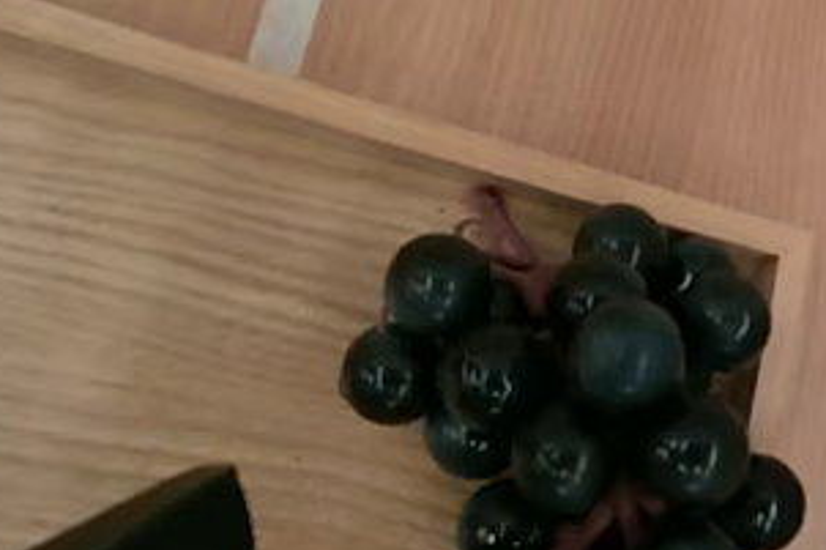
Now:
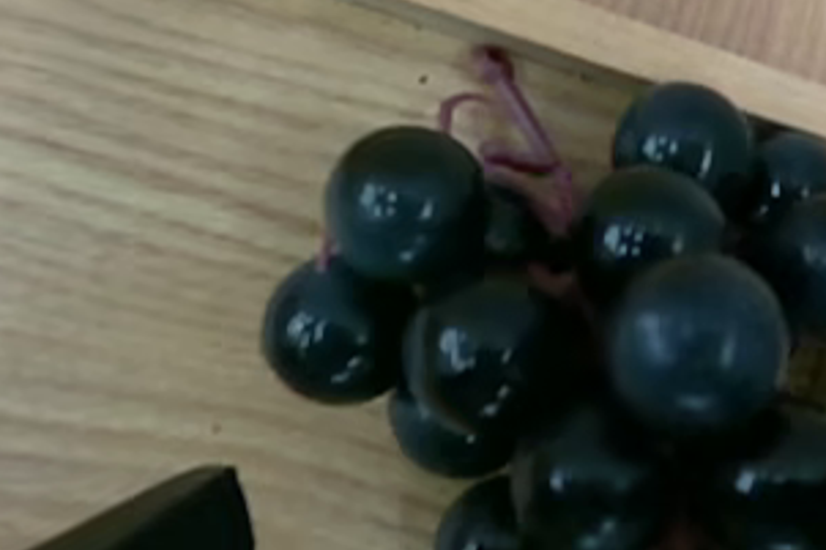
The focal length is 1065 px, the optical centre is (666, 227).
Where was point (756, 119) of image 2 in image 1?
[670, 227]
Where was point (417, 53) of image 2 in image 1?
[436, 193]
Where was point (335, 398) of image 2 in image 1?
[389, 419]
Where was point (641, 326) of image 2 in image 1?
[590, 344]
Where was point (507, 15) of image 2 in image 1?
[497, 163]
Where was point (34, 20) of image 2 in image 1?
[180, 179]
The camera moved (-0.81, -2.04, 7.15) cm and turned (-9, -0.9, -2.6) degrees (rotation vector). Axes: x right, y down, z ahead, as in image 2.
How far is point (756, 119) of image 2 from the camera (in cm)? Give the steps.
In image 1: (670, 227)
Lens distortion: small
With the camera's turn undone = (670, 227) rotated by (9, 0.9, 2.6) degrees = (691, 59)
Disparity in x = 691 - 756 = -65 px
Pixels from centre = 691 - 666 = 25 px
Depth = (focal length * move right - pixels from centre * move ahead) / disparity = (1065 * (-0.81) - 25 * 7.15) / (-65) = (-862.65 - 178.75) / (-65) = -1041.4 / (-65) = 16.0 cm
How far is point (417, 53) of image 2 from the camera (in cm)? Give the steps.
In image 1: (436, 193)
Lens distortion: small
With the camera's turn undone = (436, 193) rotated by (9, 0.9, 2.6) degrees = (455, 13)
Disparity in y = 13 - 53 = -40 px
Pixels from centre = 13 - 227 = -214 px
Depth = (focal length * move down - pixels from centre * move ahead) / disparity = (1065 * (-2.04) - (-214) * 7.15) / (-40) = (-2172.6 - (-1530.1)) / (-40) = -642.5 / (-40) = 16.1 cm
